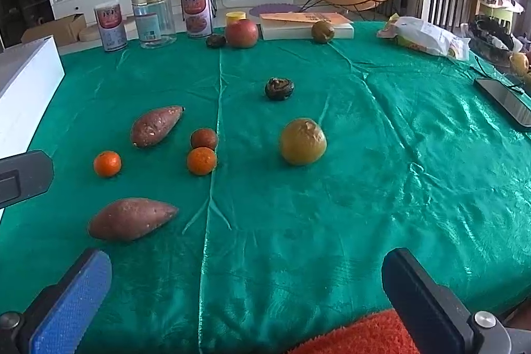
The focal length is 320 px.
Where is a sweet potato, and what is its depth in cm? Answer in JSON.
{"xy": [128, 219], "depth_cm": 27.1}
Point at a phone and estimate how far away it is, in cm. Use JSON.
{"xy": [495, 89], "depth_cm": 45.7}
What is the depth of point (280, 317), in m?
0.225
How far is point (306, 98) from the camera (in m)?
0.466
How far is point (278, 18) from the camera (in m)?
0.678
